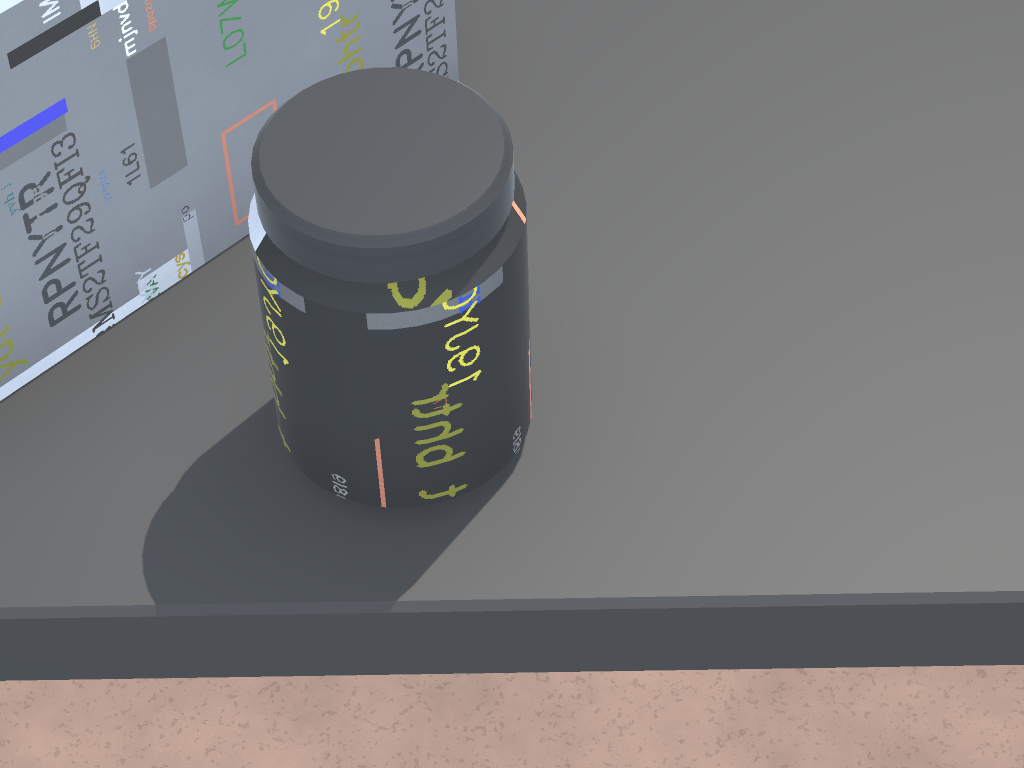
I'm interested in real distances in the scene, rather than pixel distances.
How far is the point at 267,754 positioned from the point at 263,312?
2.791 feet

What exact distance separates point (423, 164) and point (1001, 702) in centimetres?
93.6

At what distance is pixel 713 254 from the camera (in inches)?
25.51

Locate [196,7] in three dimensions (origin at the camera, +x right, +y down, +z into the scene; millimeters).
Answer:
(-78, -93, 592)

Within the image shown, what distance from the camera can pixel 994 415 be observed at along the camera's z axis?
608mm

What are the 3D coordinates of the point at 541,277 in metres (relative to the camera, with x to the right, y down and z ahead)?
(0.008, -0.029, 0.644)

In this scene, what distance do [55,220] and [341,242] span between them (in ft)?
0.351

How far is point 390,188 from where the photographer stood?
531mm

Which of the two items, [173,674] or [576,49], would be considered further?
[576,49]

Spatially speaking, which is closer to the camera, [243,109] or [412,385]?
[412,385]

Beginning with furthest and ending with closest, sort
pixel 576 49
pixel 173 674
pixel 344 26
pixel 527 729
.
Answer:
pixel 527 729 → pixel 576 49 → pixel 344 26 → pixel 173 674

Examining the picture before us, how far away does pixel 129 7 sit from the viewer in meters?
0.575

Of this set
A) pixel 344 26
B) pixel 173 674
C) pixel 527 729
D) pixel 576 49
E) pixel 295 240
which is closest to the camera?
pixel 295 240

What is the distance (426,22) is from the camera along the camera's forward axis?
66.3 cm

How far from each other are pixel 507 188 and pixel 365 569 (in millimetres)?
105

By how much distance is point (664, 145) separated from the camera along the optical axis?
0.677 metres

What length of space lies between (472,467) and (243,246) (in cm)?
11.3

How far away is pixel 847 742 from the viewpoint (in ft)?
4.510

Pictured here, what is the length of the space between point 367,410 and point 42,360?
0.358 feet

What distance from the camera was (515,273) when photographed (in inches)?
21.70

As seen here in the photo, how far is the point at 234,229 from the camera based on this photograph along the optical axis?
0.651m

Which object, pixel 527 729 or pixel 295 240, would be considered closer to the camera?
pixel 295 240

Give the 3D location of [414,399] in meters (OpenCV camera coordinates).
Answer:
(-0.023, 0.004, 0.556)
